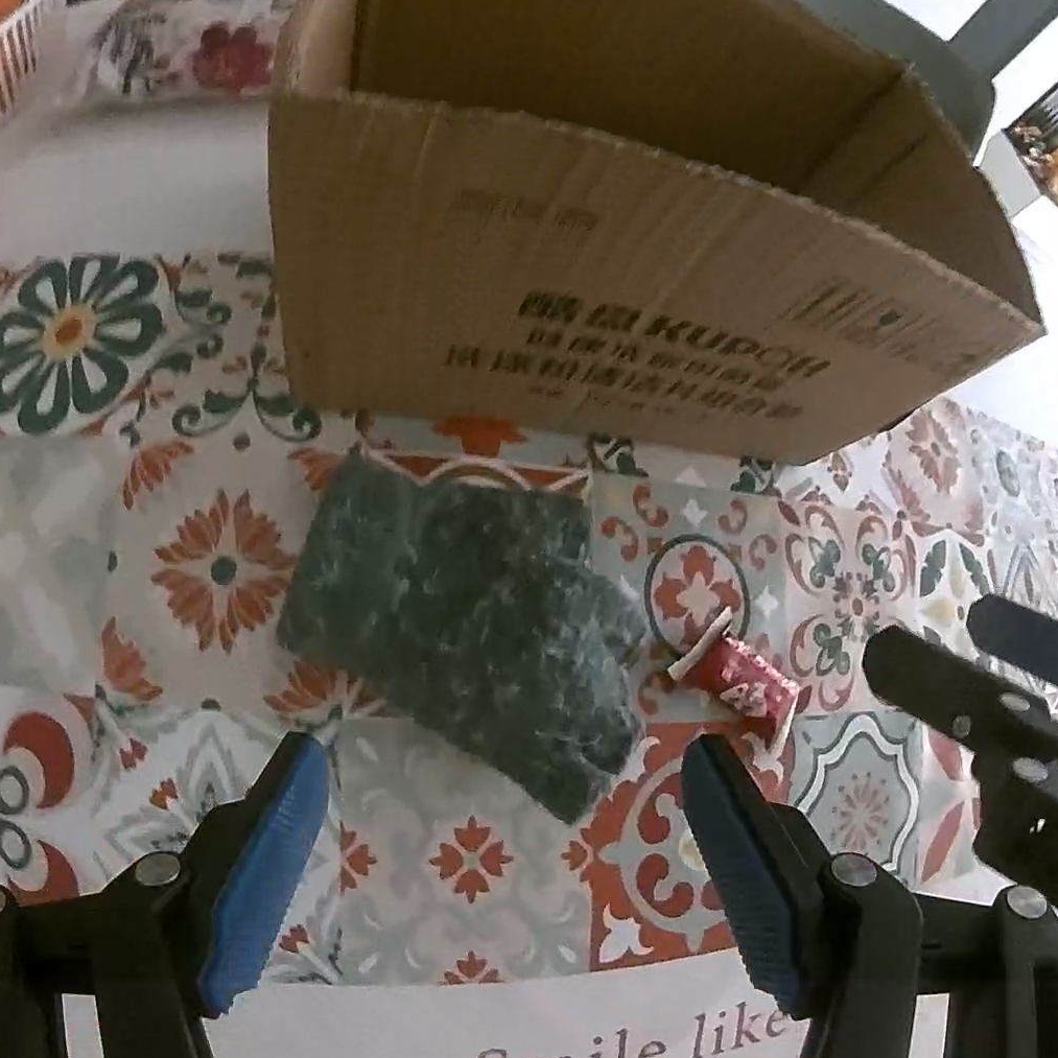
Input: For the dark green knitted cloth, is its width over 30 cm?
Output: no
Input: From where this photo was taken, how far away is the dark green knitted cloth (centimetres)? Number only.
Output: 20.1
Input: I want to know how far the tiled-pattern tablecloth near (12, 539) is from the camera. Report lengths in centimetres. Number only.
Output: 19.6
